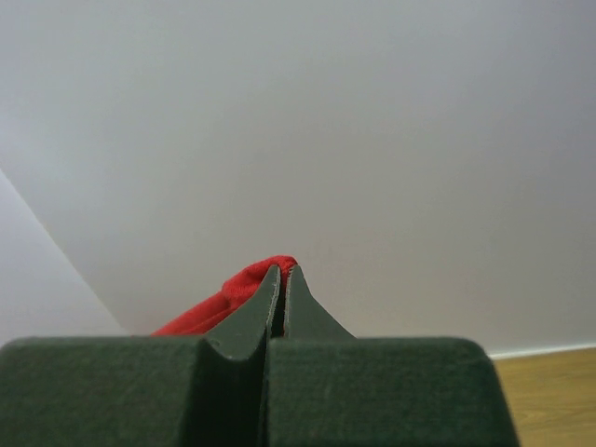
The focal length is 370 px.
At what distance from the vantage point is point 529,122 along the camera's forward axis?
570 millimetres

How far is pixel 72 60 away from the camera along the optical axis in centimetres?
67.5

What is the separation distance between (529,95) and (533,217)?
215mm

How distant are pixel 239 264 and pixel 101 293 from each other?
1.462 feet

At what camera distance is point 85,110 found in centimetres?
72.2

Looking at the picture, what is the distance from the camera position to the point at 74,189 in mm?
829

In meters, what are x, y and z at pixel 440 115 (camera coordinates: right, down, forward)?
(0.228, -0.178, 0.592)

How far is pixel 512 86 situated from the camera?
548mm

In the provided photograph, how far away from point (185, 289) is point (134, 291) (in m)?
0.16

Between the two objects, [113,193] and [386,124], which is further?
[113,193]

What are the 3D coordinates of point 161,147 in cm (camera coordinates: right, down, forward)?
(-27.8, -15.6, 72.8)

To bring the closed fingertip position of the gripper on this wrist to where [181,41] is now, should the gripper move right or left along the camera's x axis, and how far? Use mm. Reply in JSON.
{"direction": "left", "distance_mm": 197}

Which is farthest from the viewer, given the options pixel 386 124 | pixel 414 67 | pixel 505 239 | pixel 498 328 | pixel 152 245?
pixel 152 245

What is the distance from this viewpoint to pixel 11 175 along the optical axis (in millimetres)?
848

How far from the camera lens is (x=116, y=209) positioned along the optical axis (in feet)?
2.73

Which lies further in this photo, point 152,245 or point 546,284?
point 152,245

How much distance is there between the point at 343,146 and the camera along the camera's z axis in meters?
0.65

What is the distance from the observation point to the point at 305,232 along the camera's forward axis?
757 mm

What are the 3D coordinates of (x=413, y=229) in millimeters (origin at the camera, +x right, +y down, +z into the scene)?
(218, 8, 702)

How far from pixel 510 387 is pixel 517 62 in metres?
0.59

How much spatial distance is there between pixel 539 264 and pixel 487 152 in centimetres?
25.0

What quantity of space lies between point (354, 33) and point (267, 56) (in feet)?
0.47

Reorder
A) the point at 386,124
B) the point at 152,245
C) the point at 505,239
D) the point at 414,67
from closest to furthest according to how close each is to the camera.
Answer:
the point at 414,67 < the point at 386,124 < the point at 505,239 < the point at 152,245

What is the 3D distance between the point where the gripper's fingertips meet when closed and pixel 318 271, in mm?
655

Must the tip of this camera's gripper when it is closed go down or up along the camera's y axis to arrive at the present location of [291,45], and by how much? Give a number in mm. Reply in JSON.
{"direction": "up", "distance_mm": 309}

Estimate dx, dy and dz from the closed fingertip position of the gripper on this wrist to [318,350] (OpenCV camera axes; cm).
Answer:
(0.8, -0.8, -11.5)
